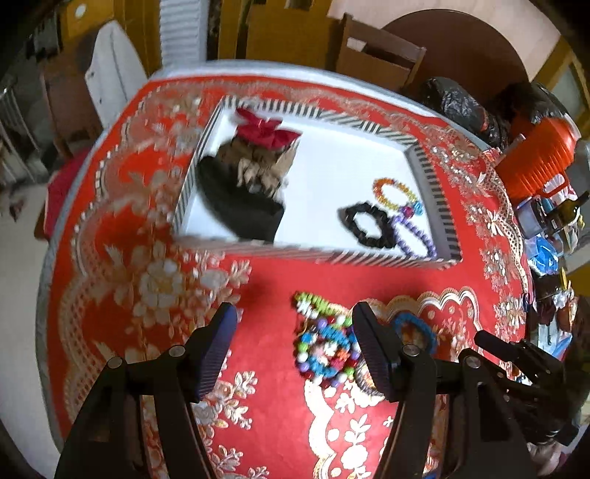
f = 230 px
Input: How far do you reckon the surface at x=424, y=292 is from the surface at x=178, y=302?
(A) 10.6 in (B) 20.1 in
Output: A
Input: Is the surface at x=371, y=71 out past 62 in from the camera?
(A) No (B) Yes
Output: A
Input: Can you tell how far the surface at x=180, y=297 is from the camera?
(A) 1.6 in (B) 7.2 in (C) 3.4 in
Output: B
